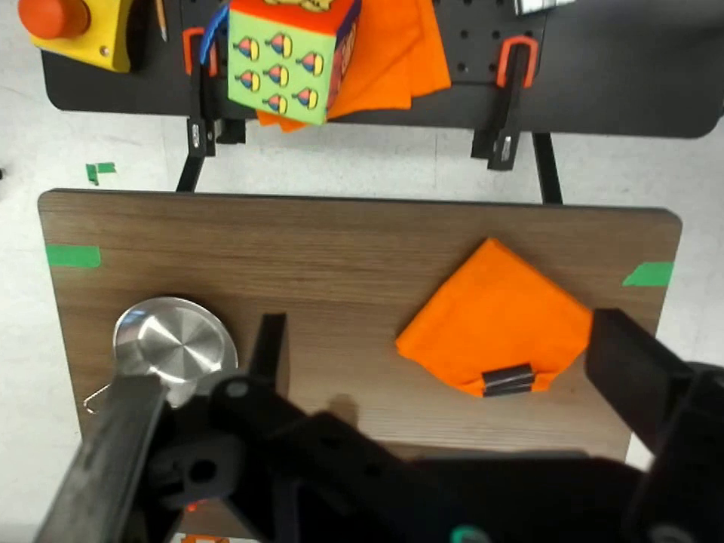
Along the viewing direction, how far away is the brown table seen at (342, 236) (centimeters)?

Approximately 54.5 centimetres

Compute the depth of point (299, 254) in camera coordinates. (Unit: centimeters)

Approximately 55.6 centimetres

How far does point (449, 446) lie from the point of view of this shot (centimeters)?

Approximately 63.1 centimetres

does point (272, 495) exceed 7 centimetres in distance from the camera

Yes

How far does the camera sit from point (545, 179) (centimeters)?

Approximately 102.5 centimetres

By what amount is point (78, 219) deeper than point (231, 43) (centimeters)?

Approximately 17.8 centimetres

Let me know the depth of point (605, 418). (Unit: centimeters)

Approximately 59.7 centimetres

